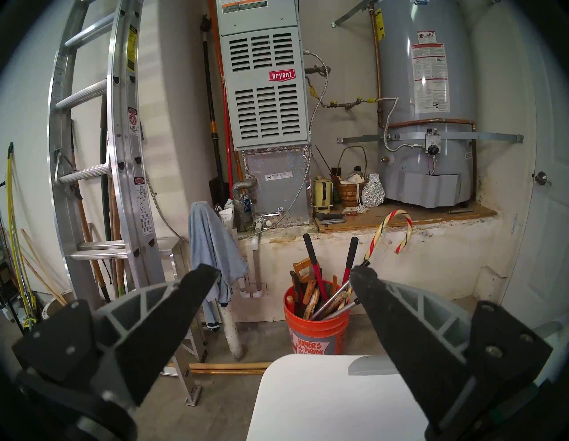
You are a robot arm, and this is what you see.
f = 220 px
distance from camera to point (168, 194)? 104.9 cm
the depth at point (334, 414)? 21.3 cm
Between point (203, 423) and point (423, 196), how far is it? 157.1 cm
